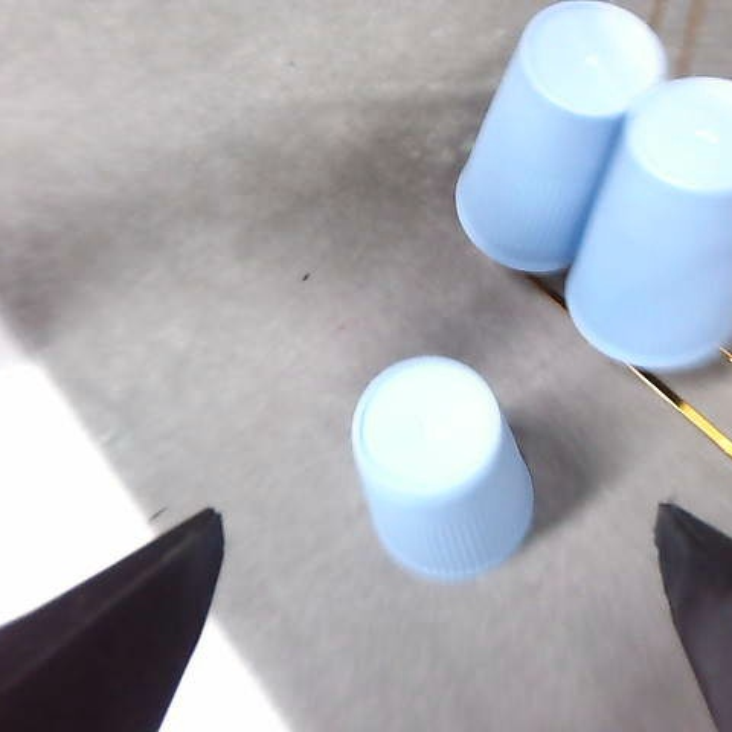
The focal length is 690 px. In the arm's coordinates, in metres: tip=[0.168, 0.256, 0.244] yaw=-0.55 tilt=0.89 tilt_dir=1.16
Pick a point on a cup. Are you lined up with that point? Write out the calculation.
Cup: pixel (587, 57)
Where the gripper would land if it went straight down: (515, 662)
Gap right in the picture ≈ 0.047 m
Gap up in the picture ≈ 0.201 m
Picture right, in the arm's axes = (cos(yaw), sin(yaw)) = (cos(-0.55), sin(-0.55)) = (0.853, -0.523)
Picture up, in the arm's axes = (-sin(yaw), cos(yaw)) = (0.523, 0.853)
Move = gap right × picture right + gap up × picture up = 0.047 × (0.853, -0.523) + 0.201 × (0.523, 0.853) = (0.145, 0.147) m
Goal = tip + move = (0.168, 0.256) + (0.145, 0.147) = (0.313, 0.403) m
Length of the move = √(0.145² + 0.147²) = 0.206 m
Lined up (within 0.02 m)? 0.206 ≥ 0.02, so no
